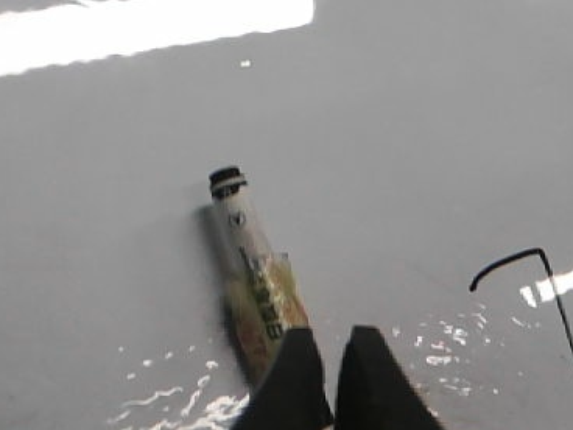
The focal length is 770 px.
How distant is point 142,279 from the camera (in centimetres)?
31.0

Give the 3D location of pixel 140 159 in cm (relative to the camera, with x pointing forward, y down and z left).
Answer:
(32.0, -2.3, 6.0)

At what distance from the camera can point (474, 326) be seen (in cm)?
35.0

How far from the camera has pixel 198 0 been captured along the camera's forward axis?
34.4 cm

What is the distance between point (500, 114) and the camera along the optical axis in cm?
38.1

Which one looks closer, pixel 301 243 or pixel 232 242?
pixel 232 242

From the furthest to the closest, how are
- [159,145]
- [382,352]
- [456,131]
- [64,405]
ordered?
[456,131] → [159,145] → [64,405] → [382,352]

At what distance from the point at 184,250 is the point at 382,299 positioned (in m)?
0.090

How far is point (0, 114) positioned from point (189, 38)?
8.5 centimetres

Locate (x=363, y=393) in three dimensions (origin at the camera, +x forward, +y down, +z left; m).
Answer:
(0.094, 0.021, -0.009)

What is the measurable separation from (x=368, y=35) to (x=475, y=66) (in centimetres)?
6.0

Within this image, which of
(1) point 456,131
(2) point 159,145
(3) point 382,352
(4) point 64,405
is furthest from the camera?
(1) point 456,131

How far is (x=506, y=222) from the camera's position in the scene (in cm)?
36.8

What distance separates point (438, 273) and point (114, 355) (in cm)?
14.6

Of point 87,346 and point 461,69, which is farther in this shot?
point 461,69

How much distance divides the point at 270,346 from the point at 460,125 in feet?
0.495

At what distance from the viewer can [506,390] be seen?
34.8cm

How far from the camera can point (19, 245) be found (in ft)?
0.977

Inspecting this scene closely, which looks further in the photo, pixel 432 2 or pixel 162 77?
pixel 432 2

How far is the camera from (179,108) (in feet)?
1.085

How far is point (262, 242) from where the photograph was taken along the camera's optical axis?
30.3 cm

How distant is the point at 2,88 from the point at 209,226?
98mm

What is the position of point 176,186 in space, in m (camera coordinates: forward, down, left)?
(0.323, -0.012, 0.046)
